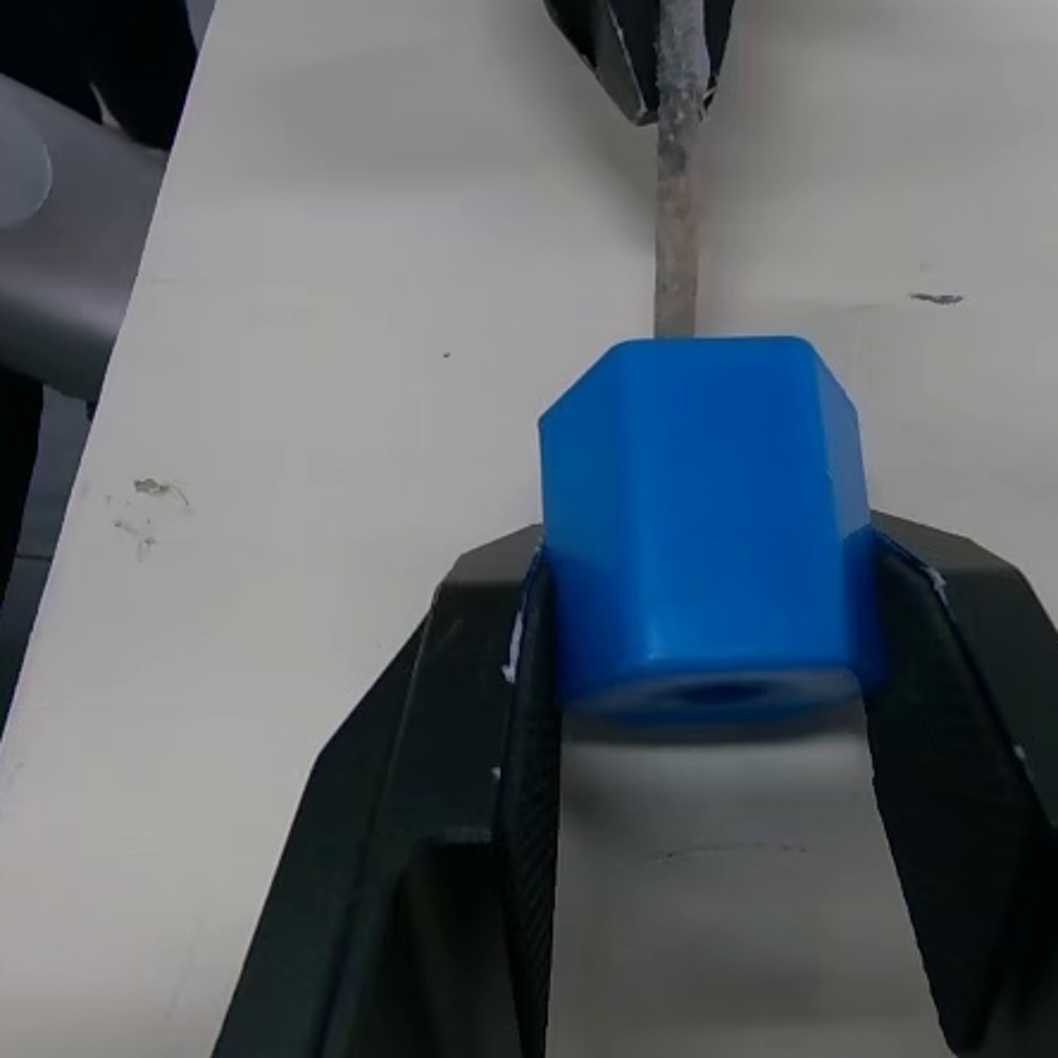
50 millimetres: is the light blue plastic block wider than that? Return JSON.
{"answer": false}
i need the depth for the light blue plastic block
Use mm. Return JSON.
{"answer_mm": 79}
